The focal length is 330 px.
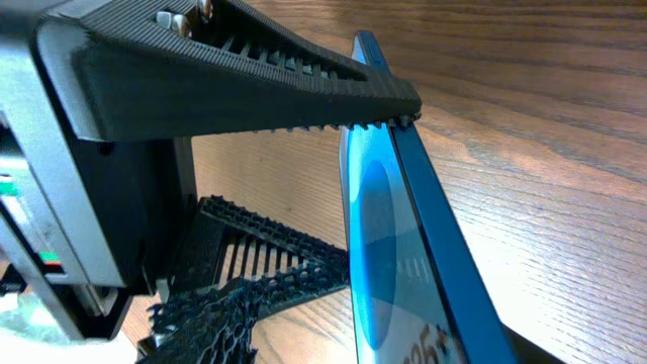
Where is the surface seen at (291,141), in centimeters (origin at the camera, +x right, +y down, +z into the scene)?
(-2.6, -3.6, 30.1)

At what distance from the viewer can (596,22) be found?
16.5 cm

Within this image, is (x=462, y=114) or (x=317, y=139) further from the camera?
(x=317, y=139)

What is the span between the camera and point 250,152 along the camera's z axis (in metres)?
0.337

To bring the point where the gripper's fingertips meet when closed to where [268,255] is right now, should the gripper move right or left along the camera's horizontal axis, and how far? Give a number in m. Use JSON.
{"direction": "left", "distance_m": 0.022}

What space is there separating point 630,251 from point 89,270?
229mm

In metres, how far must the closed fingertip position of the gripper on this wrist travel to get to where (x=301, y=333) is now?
0.245

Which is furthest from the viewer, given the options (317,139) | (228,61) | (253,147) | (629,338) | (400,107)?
(253,147)

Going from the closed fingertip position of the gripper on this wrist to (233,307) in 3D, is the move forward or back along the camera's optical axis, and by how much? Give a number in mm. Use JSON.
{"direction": "back", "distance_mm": 19}

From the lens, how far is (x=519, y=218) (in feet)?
0.632

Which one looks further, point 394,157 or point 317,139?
point 317,139

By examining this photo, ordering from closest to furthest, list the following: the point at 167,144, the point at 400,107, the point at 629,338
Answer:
the point at 400,107 < the point at 167,144 < the point at 629,338

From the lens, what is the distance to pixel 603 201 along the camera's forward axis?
16.8 centimetres

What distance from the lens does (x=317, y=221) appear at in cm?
28.9

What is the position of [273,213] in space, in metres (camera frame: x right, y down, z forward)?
(-0.046, 0.033, 0.323)

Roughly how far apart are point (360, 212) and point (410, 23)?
0.166m

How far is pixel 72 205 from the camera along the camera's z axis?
2.58 inches

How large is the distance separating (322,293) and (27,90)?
109mm

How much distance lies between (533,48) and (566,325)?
15.6cm

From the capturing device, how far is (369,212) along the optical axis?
10.7 cm

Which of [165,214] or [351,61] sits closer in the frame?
[351,61]

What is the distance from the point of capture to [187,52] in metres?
0.056

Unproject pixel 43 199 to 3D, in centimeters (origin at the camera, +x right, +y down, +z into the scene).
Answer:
(-5.4, 0.4, 6.4)

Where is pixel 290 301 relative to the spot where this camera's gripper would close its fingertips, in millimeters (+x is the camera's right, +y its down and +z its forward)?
(-11, 11, 28)

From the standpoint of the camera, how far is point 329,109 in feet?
0.237
